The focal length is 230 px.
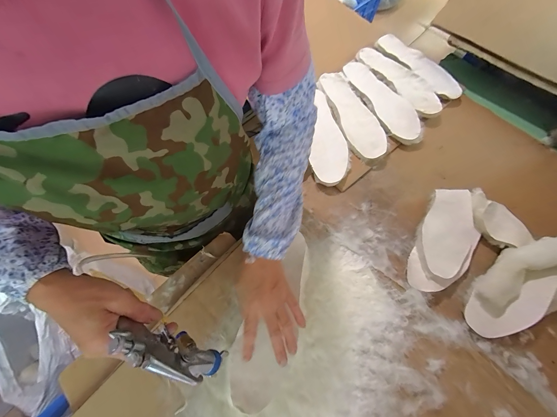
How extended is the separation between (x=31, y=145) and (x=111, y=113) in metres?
0.060

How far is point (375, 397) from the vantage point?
0.359m

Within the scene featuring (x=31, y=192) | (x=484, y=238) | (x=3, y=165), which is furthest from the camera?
(x=484, y=238)

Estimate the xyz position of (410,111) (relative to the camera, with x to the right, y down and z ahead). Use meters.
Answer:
(0.332, -0.245, 0.589)

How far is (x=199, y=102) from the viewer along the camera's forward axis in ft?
0.662

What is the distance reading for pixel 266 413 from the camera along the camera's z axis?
34.9 centimetres

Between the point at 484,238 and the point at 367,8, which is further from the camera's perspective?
the point at 367,8

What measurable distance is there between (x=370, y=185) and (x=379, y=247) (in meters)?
0.146

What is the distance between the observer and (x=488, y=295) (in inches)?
16.39

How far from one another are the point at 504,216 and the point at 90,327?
2.397 feet

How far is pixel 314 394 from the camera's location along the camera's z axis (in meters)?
0.361

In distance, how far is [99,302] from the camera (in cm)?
24.2

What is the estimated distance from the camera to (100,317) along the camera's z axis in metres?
0.237

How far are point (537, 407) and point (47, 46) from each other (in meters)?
0.695

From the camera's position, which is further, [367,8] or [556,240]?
[367,8]

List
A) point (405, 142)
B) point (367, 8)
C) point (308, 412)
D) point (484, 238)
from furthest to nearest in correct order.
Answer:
point (367, 8) > point (405, 142) > point (484, 238) > point (308, 412)

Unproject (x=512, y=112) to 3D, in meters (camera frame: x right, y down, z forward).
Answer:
(0.643, -0.266, 0.646)

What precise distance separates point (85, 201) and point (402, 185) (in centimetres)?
58.0

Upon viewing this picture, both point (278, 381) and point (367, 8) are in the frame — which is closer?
point (278, 381)

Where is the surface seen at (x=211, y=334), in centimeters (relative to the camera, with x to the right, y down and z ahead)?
(-11.0, 20.8, 38.6)

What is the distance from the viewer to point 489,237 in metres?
0.488

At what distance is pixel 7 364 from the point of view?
829 mm

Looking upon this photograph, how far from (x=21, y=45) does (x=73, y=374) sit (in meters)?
0.489
